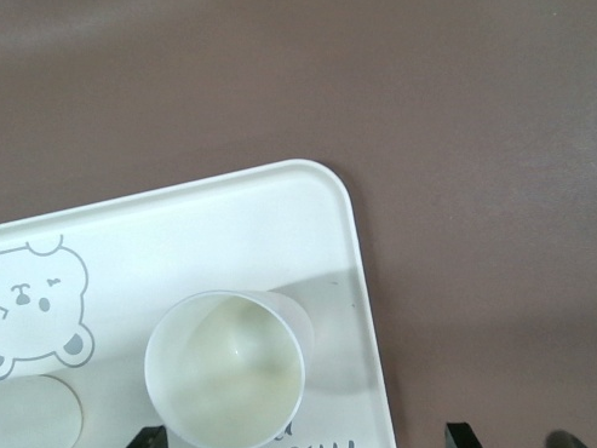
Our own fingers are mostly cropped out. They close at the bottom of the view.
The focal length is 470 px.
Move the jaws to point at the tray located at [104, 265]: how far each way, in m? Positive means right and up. (-0.142, 0.039)
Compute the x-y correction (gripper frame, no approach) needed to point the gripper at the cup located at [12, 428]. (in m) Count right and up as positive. (-0.165, -0.041)
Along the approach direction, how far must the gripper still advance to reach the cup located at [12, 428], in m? 0.086
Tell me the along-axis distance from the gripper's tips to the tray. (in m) 0.153
